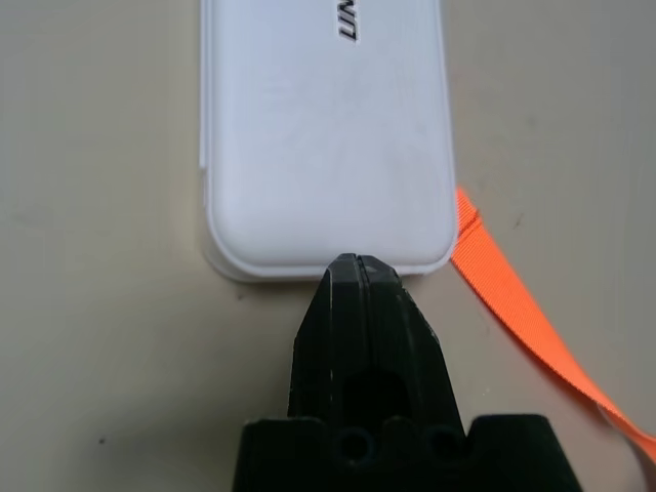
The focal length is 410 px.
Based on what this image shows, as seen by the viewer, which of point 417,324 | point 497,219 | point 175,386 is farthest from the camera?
point 497,219

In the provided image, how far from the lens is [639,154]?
0.225m

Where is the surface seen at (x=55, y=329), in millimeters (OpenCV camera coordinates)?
(-76, 24, 114)

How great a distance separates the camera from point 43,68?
0.405 ft

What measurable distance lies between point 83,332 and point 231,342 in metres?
0.043

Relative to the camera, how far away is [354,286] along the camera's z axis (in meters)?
0.094

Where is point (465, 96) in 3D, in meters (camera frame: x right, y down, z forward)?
(0.066, -0.069, 0.185)

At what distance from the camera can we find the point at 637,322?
202 millimetres

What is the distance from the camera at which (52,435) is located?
0.110m

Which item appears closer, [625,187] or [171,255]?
[171,255]

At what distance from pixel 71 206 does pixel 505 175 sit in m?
0.174

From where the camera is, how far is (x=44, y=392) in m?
0.111

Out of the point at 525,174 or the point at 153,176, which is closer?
the point at 153,176

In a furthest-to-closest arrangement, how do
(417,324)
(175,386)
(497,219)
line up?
(497,219) > (175,386) > (417,324)

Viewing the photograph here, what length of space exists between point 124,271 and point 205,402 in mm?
48

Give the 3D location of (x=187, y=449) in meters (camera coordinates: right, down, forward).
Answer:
(-0.041, 0.062, 0.122)

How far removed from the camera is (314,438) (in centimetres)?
6.1

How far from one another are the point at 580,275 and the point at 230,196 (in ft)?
0.567

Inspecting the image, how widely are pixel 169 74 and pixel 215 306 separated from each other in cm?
8.1

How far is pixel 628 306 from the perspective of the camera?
20.2 centimetres

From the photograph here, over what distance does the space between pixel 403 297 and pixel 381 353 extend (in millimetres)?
18

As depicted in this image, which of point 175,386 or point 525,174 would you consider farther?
point 525,174

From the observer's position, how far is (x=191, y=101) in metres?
0.139
